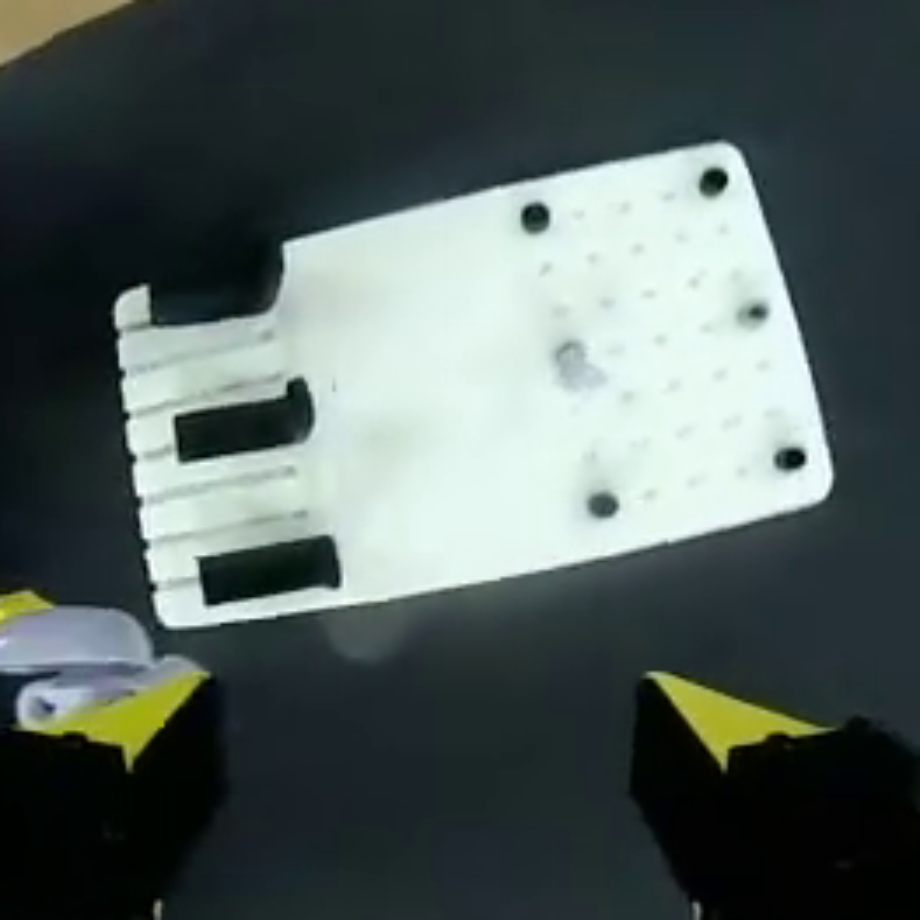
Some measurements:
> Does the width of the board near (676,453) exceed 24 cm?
No
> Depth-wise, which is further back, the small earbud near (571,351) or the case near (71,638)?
The small earbud
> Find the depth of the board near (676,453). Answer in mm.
About 287 mm
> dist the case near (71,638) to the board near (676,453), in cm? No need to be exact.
About 23 cm
